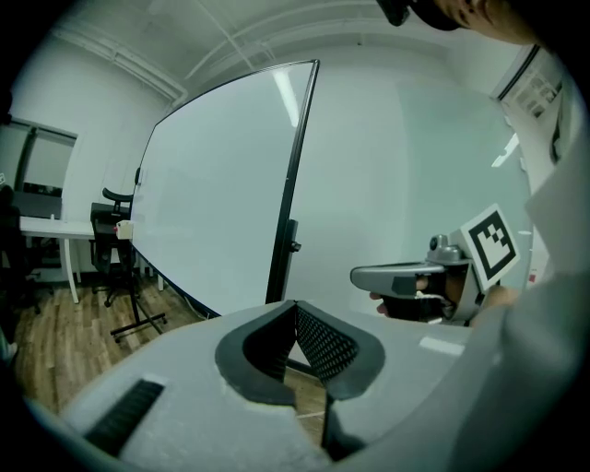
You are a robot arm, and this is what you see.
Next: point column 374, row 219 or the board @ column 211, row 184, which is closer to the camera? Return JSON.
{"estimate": "board @ column 211, row 184"}
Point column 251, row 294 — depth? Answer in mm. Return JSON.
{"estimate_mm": 313}
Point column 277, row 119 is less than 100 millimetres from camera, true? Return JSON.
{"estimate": false}
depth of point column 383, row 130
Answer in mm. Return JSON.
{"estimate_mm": 733}
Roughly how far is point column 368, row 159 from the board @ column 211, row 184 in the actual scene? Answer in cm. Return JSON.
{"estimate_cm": 89.0}
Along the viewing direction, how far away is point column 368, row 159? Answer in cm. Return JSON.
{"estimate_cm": 77.5}
